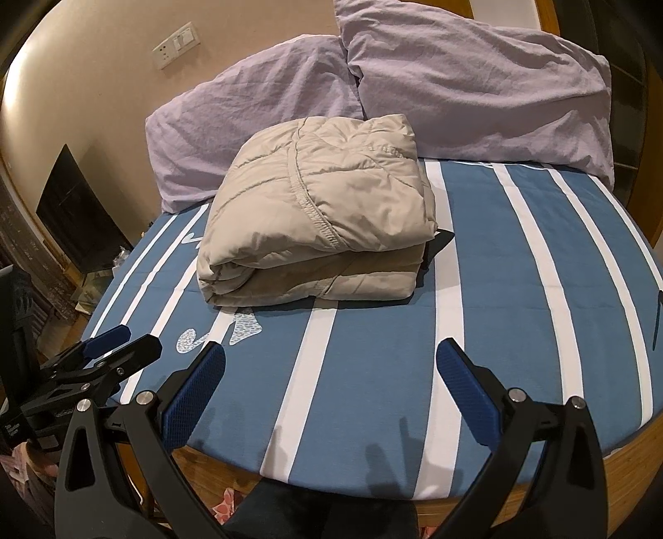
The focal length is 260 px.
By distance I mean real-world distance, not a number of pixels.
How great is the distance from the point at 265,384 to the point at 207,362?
0.500ft

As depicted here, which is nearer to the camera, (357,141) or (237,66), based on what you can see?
(357,141)

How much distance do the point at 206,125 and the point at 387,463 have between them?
660 mm

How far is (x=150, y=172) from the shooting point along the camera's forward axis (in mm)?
779

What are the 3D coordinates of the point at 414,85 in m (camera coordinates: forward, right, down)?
(0.338, 0.144, -0.314)

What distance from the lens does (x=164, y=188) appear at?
58.8 centimetres

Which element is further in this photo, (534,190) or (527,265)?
(534,190)

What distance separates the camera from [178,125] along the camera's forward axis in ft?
1.58

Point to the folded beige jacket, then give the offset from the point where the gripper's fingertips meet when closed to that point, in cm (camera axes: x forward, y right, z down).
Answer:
(319, 203), offset (9.6, -1.1, -9.5)

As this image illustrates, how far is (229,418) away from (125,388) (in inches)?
8.28

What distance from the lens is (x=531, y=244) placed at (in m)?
0.24

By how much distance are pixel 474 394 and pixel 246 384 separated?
0.22 m

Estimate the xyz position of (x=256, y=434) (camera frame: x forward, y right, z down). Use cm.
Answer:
(18.8, -6.7, 14.8)

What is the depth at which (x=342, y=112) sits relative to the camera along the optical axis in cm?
42.1

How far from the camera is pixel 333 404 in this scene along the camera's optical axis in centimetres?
19.3

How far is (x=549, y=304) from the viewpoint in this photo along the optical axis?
7.23 inches

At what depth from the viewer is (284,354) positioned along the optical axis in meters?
0.24
